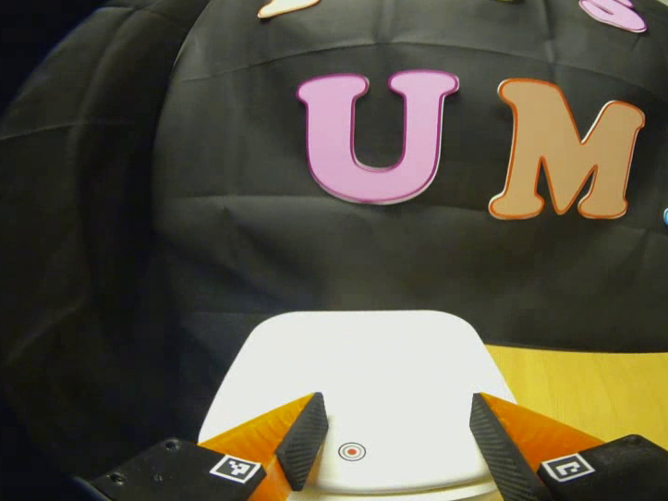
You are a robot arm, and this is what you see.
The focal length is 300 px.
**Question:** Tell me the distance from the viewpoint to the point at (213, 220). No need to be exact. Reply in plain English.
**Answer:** Estimated at 695 mm.

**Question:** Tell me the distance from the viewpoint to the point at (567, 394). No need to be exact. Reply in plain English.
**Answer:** Estimated at 329 mm.

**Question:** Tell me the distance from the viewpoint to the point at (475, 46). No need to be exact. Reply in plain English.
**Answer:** Estimated at 382 mm.

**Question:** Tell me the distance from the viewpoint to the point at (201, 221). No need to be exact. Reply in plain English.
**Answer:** Estimated at 704 mm.

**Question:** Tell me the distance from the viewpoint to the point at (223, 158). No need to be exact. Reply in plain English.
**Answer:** Estimated at 635 mm.

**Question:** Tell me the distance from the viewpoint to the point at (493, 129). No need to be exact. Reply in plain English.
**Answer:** Estimated at 434 mm.

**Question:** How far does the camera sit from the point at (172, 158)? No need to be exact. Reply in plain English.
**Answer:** It's roughly 664 mm from the lens.

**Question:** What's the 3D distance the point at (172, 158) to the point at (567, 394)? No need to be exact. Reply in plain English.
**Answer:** approx 1067 mm

